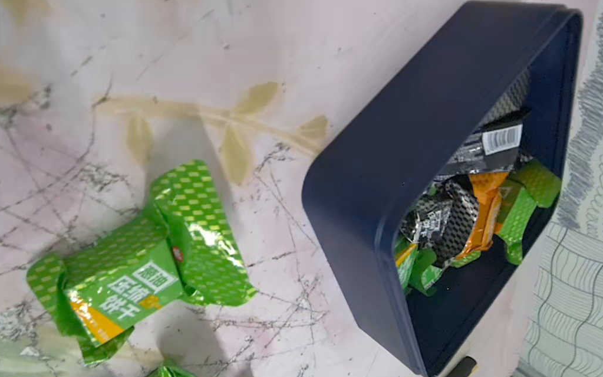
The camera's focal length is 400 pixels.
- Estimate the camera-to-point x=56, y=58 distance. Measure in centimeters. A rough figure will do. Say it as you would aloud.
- Twelve centimetres.
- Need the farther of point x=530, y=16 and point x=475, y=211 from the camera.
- Point x=475, y=211.
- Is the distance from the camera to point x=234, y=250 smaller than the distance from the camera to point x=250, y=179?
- Yes.
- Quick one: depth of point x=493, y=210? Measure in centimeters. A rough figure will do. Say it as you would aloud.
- Thirty-two centimetres.
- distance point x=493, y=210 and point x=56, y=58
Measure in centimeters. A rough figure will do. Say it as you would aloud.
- Thirty centimetres.
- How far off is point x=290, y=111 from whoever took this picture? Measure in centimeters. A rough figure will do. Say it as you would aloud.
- Twenty centimetres.
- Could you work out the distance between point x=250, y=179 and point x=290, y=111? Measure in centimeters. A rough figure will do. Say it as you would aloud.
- Four centimetres.
